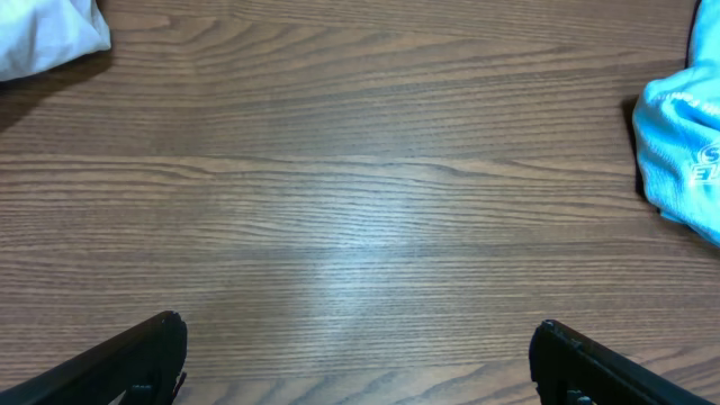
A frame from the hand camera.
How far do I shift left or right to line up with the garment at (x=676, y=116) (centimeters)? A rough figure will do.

27 cm to the right or so.

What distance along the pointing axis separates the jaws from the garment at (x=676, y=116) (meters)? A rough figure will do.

Still 0.24 m.

